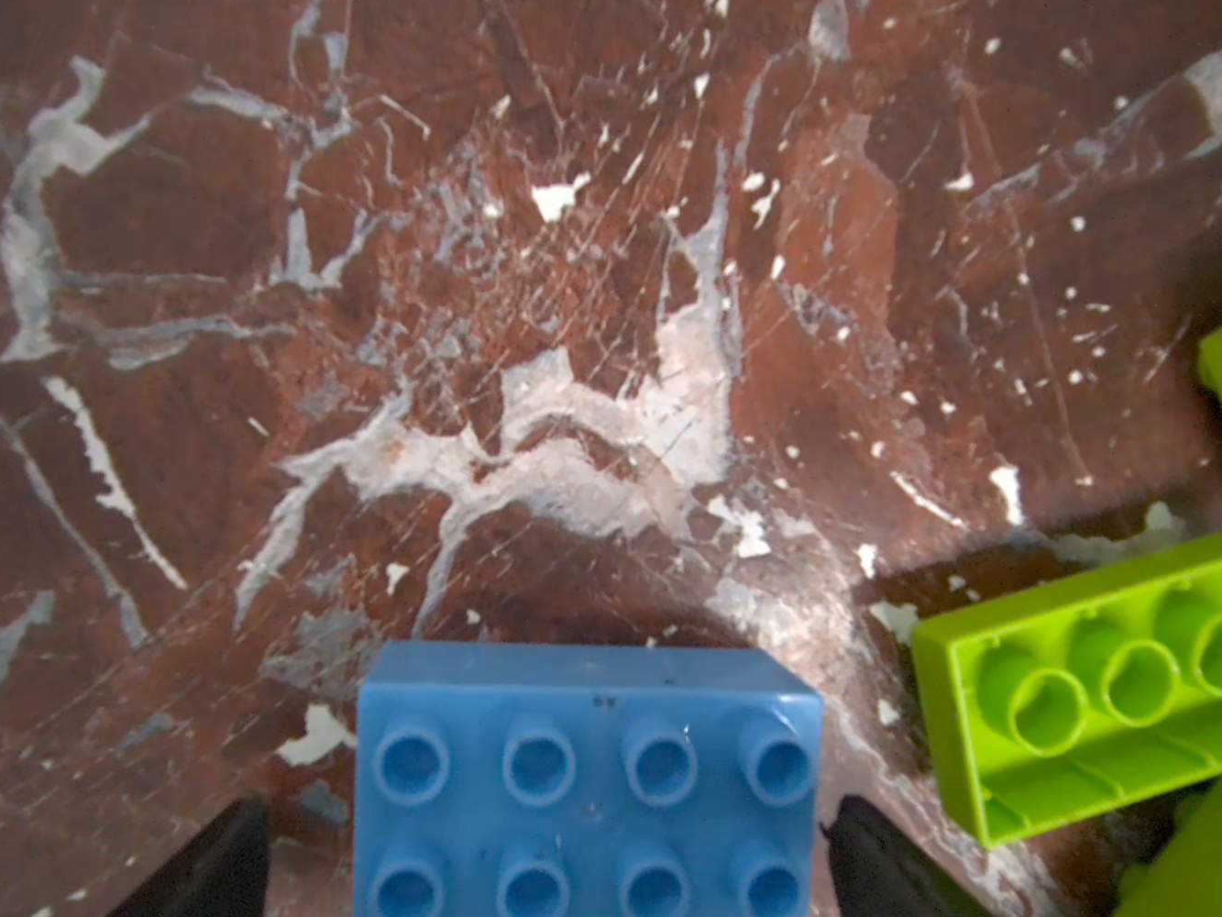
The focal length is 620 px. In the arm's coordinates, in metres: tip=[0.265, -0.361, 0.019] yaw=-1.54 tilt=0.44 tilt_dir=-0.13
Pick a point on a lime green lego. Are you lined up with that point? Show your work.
Lime green lego: pixel (1153, 672)
Going straight down, the gripper lands at: (543, 841)
Error right in the image ≈ 0.100 m
Error up in the image ≈ 0.021 m
Image right, in the arm's axes = (cos(yaw), sin(yaw)) = (cos(-1.54), sin(-1.54)) = (0.031, -1.000)
Image up, in the arm's axes = (-sin(yaw), cos(yaw)) = (1.000, 0.031)
Move = error right × image right + error up × image up = 0.100 × (0.031, -1.000) + 0.021 × (1.000, 0.031) = (0.024, -0.099) m
New position = tip + move = (0.265, -0.361) + (0.024, -0.099) = (0.289, -0.460) m
Distance to move = √(0.024² + (-0.099)²) = 0.102 m
Lined up (within 0.02 m)? 0.102 ≥ 0.02, so no
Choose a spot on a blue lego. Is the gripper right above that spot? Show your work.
Blue lego: pixel (585, 787)
Going straight down, the gripper lands at: (543, 841)
Error right in the image ≈ 0.005 m
Error up in the image ≈ 0.012 m
Image right, in the arm's axes = (cos(yaw), sin(yaw)) = (cos(-1.54), sin(-1.54)) = (0.031, -1.000)
Image up, in the arm's axes = (-sin(yaw), cos(yaw)) = (1.000, 0.031)
Move = error right × image right + error up × image up = 0.005 × (0.031, -1.000) + 0.012 × (1.000, 0.031) = (0.012, -0.005) m
New position = tip + move = (0.265, -0.361) + (0.012, -0.005) = (0.277, -0.366) m
Distance to move = √(0.012² + (-0.005)²) = 0.013 m
Lined up (within 0.02 m)? 0.013 < 0.02, so yes
